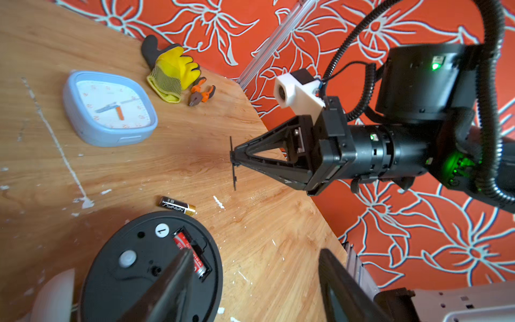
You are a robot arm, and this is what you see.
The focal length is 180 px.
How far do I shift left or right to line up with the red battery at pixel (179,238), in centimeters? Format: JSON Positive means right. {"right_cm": -8.6}
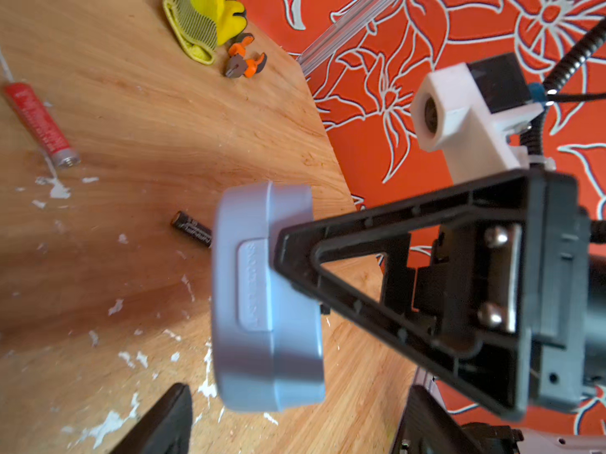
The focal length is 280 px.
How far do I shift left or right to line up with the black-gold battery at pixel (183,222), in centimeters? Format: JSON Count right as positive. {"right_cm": -9.9}
